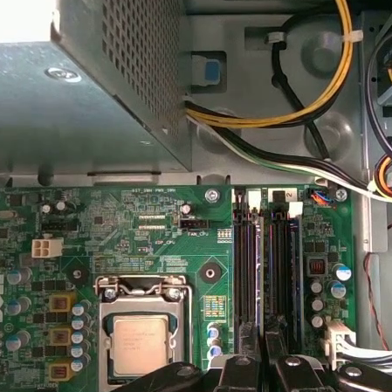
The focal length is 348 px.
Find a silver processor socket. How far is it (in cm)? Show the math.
Position in the image: (140, 338)
Opposite edges: (99, 336), (192, 331)
Apparent span = sqrt((192 - 99)^2 + (336 - 331)^2) = 93 px
True span ≈ 5.0 cm
Distance = focal length * true span / apparent span = 348 * 5.0 / 93 = 18.7 cm
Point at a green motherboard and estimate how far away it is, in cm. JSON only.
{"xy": [137, 225], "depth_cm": 19.5}
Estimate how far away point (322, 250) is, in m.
0.191
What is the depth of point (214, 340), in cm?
18.9
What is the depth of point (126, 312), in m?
0.188
